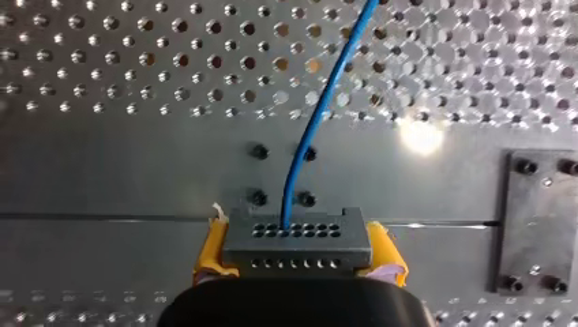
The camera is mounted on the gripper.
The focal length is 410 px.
camera-to-spot at [528, 179] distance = 26.6 centimeters
distance camera to the spot at [296, 64] = 25.2 centimeters
point-to-point distance the spot at [472, 33]–the spot at [533, 94] = 5.6 centimeters
